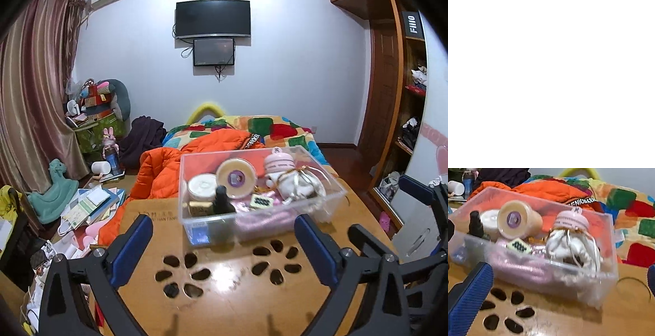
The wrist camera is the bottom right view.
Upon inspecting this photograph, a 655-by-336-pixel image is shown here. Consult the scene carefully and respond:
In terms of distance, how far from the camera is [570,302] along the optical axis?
10.56 inches

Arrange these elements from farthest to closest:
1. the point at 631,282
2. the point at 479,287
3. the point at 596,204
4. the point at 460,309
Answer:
the point at 596,204 → the point at 631,282 → the point at 479,287 → the point at 460,309

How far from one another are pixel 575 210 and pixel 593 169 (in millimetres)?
1540

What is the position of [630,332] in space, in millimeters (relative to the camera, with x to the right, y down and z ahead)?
(111, 126, 237)

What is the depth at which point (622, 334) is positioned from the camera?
0.235 m

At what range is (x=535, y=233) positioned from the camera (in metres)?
0.314

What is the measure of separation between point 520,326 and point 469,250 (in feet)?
0.409

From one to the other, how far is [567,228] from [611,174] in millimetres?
1656

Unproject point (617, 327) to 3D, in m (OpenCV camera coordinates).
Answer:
(0.091, 0.116, 0.245)

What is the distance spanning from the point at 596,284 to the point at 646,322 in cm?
12.0

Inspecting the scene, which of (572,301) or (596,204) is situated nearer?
(572,301)

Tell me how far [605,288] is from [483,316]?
0.166m

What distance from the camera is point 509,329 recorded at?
0.223 meters

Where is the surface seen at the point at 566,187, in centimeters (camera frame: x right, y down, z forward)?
(4.1, -18.2, 49.7)

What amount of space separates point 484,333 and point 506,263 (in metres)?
0.100

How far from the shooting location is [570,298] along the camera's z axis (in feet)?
0.879

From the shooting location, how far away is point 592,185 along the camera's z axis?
1.053 m

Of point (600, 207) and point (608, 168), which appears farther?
point (608, 168)

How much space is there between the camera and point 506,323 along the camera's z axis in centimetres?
22.9

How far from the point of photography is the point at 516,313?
0.242 m

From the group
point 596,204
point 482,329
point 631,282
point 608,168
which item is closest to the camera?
point 482,329

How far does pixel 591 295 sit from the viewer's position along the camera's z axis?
24.8 cm

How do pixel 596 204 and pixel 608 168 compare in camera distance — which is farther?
pixel 608 168
